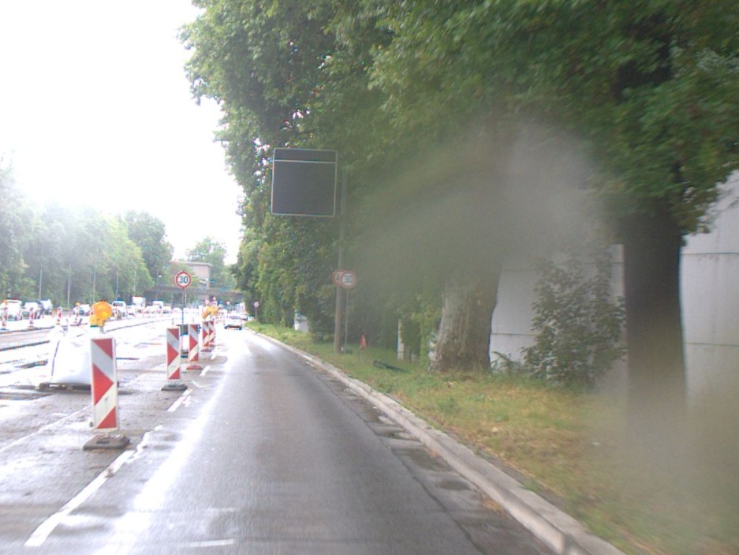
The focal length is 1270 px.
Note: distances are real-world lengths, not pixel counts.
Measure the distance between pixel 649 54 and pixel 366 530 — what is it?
5.43 m

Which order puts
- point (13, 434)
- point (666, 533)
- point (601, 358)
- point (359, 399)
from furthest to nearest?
point (601, 358) > point (359, 399) > point (13, 434) > point (666, 533)

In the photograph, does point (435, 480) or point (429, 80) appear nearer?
point (435, 480)

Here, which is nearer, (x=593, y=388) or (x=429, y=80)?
(x=429, y=80)

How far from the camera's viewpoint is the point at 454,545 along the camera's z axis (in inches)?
339

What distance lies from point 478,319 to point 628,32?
15025 millimetres

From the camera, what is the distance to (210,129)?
56.8m

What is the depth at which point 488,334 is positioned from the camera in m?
32.0

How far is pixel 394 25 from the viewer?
14.8m

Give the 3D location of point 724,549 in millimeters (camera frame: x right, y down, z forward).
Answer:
(2098, 1538, 7576)

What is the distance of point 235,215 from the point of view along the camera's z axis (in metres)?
69.0

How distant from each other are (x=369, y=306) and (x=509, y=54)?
42.5m

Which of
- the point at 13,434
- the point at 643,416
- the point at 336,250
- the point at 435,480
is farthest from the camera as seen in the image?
the point at 336,250

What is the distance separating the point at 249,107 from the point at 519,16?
38.0 meters

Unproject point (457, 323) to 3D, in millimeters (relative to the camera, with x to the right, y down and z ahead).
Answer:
(1873, 919, 27029)

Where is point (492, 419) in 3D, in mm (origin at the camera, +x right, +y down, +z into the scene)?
(1590, 1748, 16489)

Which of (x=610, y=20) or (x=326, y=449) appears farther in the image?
(x=326, y=449)

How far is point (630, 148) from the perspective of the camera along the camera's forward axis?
1206 cm

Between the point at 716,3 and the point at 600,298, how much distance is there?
1428 cm

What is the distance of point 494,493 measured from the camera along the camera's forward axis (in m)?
11.1

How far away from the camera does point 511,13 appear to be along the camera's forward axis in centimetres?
1259

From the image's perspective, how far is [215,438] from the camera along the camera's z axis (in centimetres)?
1541

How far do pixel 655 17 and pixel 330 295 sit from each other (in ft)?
141
